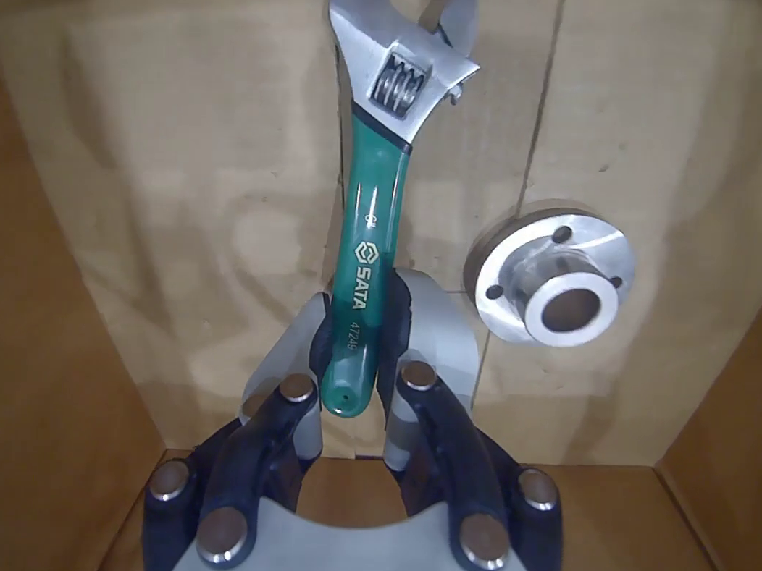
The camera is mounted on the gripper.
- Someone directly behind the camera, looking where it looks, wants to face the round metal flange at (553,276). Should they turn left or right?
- right
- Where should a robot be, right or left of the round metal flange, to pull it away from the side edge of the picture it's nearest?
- left
